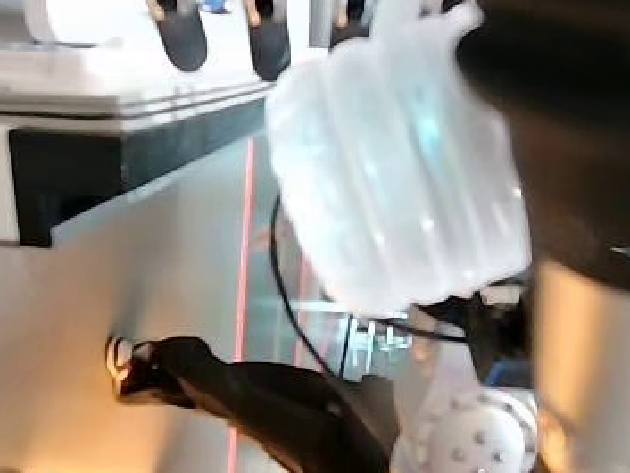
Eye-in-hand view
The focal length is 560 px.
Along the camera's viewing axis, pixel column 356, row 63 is 13 cm out.
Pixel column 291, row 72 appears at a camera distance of 14 cm.
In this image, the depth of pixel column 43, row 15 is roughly 27 cm.
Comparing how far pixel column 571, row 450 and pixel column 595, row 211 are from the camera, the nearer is pixel column 595, row 211.
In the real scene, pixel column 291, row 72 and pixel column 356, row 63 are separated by 2 cm, point to point.
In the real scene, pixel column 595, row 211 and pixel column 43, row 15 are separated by 28 cm, point to point.
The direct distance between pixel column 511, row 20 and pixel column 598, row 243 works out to 3 cm.
